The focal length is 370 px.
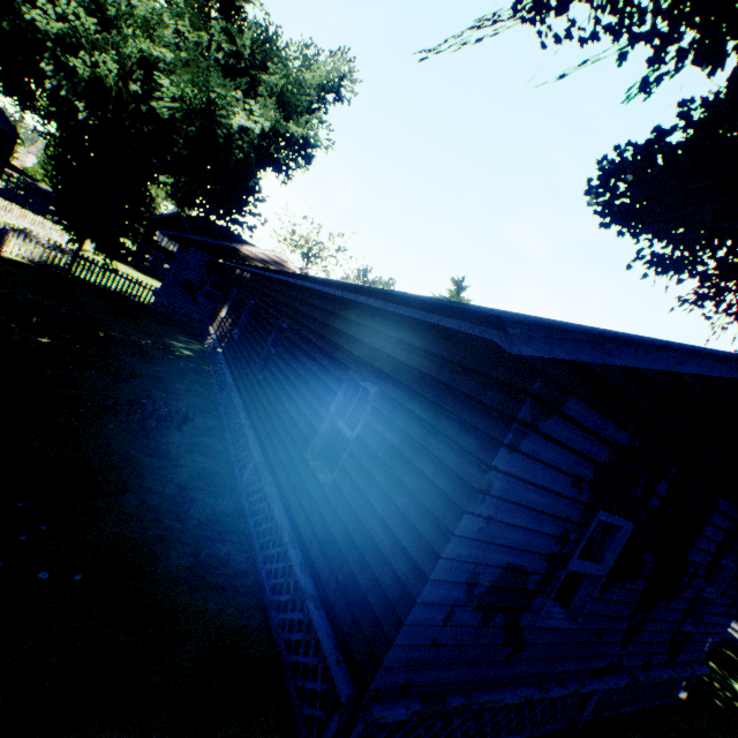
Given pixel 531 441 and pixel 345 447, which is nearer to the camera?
pixel 531 441

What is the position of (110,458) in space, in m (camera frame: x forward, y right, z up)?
(6.80, -4.77, -1.65)

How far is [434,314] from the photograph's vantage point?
8.73 ft

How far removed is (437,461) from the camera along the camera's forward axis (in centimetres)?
375

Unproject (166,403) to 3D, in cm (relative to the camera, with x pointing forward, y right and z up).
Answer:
(1041, -571, -96)

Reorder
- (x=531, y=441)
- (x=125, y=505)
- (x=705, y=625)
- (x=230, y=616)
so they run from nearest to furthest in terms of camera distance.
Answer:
(x=531, y=441) < (x=230, y=616) < (x=125, y=505) < (x=705, y=625)

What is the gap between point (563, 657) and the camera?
16.5ft

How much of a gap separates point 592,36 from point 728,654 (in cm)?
2053

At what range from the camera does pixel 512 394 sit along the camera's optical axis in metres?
3.35

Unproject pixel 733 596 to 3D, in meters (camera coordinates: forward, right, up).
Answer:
(8.02, 7.94, -4.95)

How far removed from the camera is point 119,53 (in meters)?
28.4

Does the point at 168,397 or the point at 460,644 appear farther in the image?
the point at 168,397

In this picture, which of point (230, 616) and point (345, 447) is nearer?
point (230, 616)

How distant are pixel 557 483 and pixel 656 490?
218 centimetres

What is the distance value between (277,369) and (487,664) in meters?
6.68

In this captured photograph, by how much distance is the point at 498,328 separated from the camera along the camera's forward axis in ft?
6.89

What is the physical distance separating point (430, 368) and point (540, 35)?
601 cm

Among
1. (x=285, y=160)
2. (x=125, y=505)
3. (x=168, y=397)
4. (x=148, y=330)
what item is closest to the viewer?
(x=125, y=505)

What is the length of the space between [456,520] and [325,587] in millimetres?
2075

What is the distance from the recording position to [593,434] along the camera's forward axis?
3826mm

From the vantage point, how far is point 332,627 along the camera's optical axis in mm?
4027

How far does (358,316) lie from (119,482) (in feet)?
16.3

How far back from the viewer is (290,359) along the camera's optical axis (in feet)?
27.4
